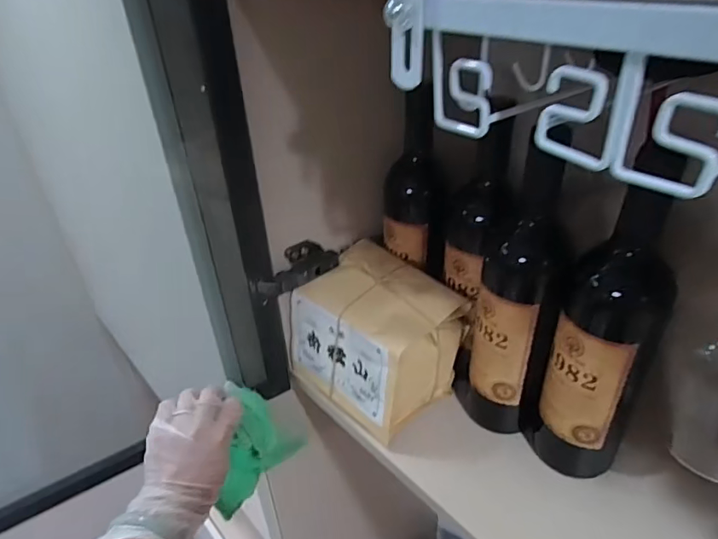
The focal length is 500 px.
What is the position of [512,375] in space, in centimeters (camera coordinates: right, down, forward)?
(13.8, 9.5, 44.6)

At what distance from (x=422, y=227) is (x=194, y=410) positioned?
11.38 inches

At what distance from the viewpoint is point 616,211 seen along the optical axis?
34.7 cm

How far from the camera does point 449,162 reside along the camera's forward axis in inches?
19.33

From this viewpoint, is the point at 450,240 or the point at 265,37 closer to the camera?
the point at 265,37

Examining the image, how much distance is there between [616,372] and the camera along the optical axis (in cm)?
37.5

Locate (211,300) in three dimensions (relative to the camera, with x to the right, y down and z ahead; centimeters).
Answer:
(-14.6, 3.1, 49.4)

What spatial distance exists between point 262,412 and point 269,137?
0.291 m

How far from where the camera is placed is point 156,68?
37.6 centimetres

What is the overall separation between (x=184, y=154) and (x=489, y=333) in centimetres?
30.2

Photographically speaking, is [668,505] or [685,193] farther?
[668,505]

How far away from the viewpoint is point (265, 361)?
55.9 centimetres

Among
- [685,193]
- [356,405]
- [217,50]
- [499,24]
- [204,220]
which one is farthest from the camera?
[356,405]

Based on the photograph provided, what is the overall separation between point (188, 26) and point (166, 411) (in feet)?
1.114

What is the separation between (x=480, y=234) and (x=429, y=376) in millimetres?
144

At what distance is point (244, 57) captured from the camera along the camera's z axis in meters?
0.398

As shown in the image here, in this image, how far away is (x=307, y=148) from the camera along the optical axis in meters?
0.472

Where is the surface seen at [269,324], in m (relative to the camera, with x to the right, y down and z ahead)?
(-0.095, 0.058, 0.527)

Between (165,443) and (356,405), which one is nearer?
(165,443)

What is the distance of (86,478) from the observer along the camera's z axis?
0.479 metres

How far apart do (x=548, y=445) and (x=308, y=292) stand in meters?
0.274

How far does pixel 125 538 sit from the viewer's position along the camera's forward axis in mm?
391

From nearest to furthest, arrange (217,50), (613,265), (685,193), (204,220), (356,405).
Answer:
(685,193) → (613,265) → (217,50) → (204,220) → (356,405)
